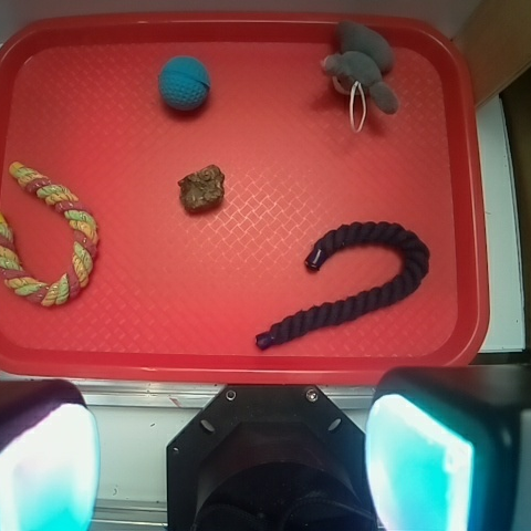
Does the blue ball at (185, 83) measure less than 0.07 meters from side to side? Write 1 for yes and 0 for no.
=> 1
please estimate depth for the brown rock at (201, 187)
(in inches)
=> 11.3 inches
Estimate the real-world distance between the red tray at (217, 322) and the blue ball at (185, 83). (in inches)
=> 7.5 inches
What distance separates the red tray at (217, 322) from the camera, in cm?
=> 29.5 centimeters
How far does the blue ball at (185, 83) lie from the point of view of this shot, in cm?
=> 28.0 centimeters
